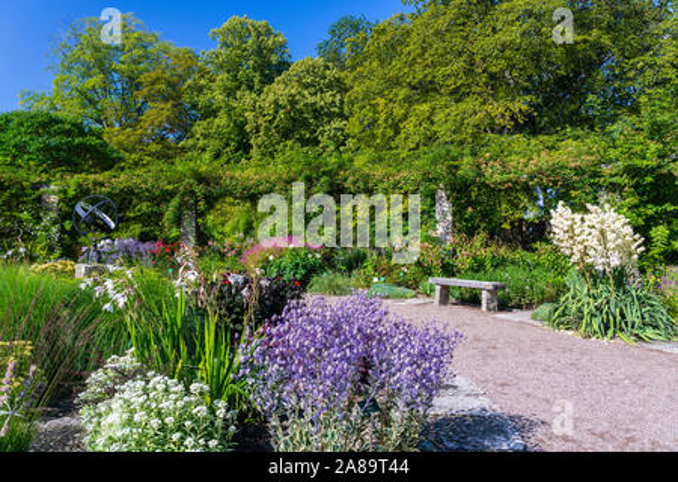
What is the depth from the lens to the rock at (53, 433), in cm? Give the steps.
Edge pixels: (29, 447), (83, 447)
Actual span across the line of sight ≈ 27.6 cm
Apparent span = 83 − 29 = 54 px
Focal length ≈ 470 px
Distance from the camera = focal length × actual span ÷ apparent span = 470 × 27.6 ÷ 54 = 240.2 cm
